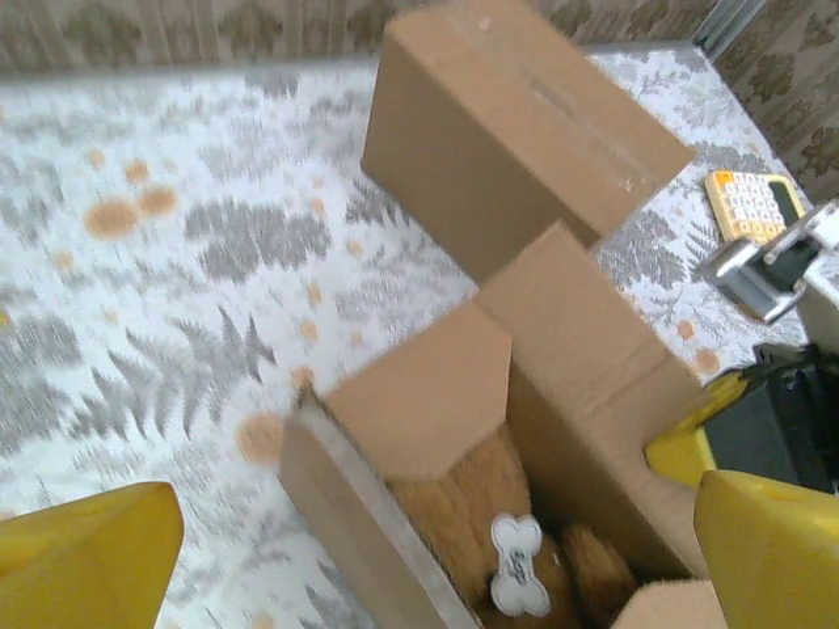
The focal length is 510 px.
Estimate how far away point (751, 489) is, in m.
0.079
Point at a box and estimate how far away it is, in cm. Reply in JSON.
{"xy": [500, 136], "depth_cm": 37.0}
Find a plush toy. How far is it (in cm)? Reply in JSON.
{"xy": [452, 510], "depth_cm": 29.0}
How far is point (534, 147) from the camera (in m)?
0.373
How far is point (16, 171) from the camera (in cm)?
44.4
